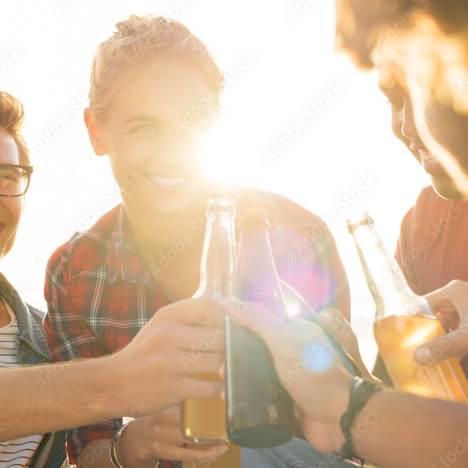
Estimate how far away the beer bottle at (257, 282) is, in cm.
60.7
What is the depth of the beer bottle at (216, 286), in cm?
73.1
